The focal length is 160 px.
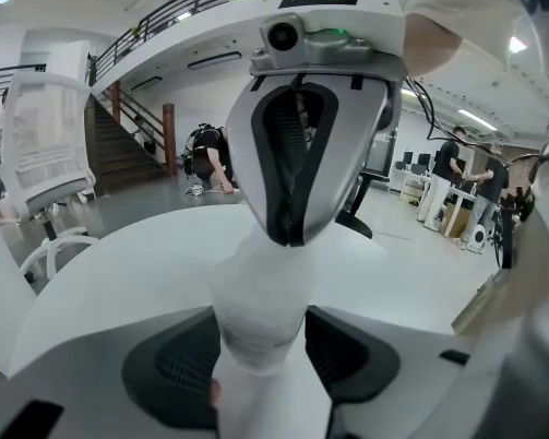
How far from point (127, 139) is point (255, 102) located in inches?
152.47

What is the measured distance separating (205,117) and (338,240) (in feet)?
13.202

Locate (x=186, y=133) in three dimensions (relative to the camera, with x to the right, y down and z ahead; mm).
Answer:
(-2063, -2083, 3376)

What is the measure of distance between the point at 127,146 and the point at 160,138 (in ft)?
2.162

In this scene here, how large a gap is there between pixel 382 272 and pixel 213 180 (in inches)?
76.78

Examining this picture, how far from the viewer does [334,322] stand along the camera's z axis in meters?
0.067

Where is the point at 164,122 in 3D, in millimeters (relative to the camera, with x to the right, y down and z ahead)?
(-1748, -1608, 2137)

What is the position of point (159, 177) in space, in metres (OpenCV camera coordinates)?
(-1.910, -0.737, 2.364)

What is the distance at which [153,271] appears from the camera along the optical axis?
17.7cm

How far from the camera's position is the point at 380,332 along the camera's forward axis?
0.054 meters

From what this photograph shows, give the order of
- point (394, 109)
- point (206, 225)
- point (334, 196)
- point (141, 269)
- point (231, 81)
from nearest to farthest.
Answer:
point (334, 196)
point (394, 109)
point (141, 269)
point (206, 225)
point (231, 81)

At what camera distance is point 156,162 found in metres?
2.575

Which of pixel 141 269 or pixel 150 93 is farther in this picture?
pixel 150 93

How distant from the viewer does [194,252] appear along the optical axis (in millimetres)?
232

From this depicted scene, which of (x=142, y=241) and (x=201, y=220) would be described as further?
(x=201, y=220)

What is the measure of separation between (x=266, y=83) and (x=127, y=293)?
9.47 inches

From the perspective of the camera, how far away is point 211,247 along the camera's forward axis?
252 mm

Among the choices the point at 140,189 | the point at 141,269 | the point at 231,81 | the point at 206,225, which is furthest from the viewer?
the point at 231,81

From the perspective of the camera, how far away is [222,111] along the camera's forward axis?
10.053 ft

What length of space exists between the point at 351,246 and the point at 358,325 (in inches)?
8.59

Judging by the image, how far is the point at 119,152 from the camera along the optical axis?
2031mm

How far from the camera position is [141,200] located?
4.732 feet
